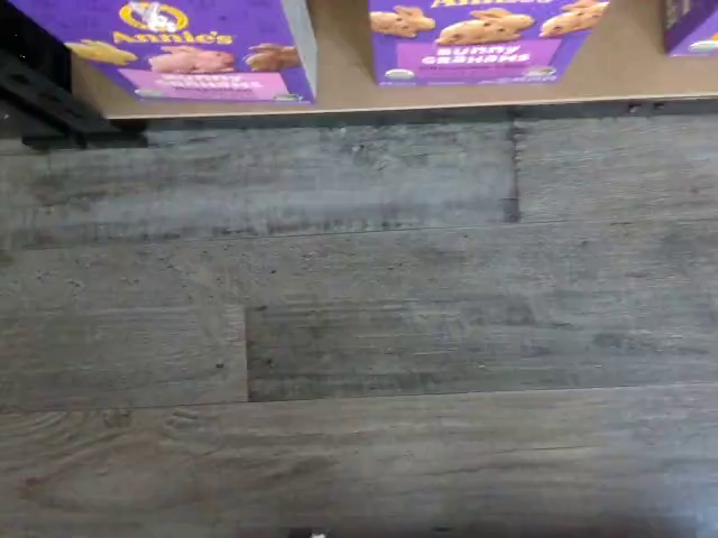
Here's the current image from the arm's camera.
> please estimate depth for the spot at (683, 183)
About 57.5 cm.
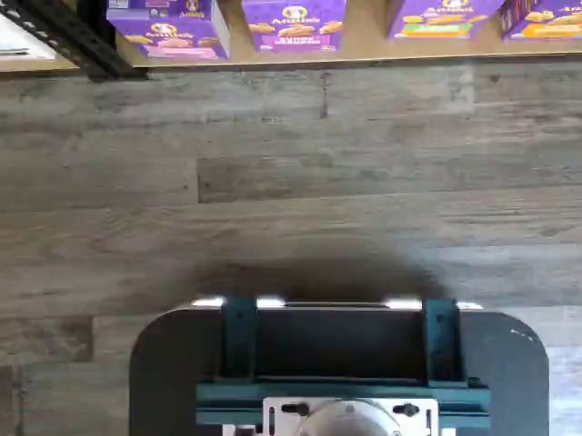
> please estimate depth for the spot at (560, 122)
About 98.4 cm.
